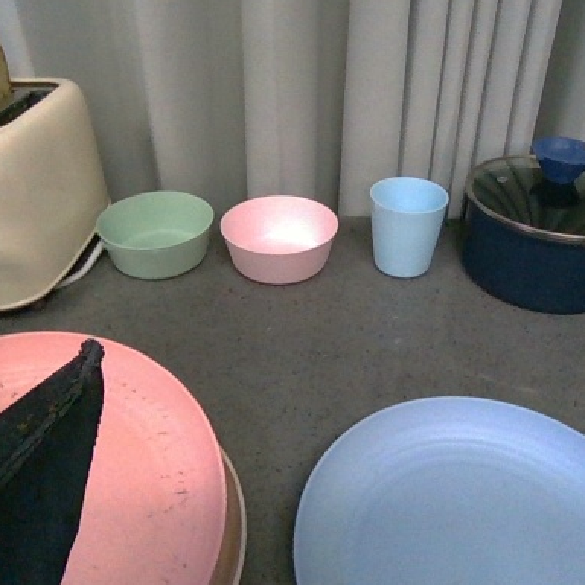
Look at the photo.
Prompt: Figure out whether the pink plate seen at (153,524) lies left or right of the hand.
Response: The pink plate seen at (153,524)? left.

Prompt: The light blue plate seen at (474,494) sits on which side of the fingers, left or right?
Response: I'd say right.

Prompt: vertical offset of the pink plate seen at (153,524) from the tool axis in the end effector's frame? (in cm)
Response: The up/down offset of the pink plate seen at (153,524) from the tool axis, in the tool frame, is 24.1 cm down.

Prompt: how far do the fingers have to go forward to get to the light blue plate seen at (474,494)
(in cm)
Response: Looks like 17.7 cm.

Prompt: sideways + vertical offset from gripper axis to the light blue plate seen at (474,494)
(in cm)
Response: Go 10.3 cm to the right and 26.9 cm down.

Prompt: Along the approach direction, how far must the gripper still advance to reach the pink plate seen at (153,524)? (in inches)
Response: Something like 5.3 in.

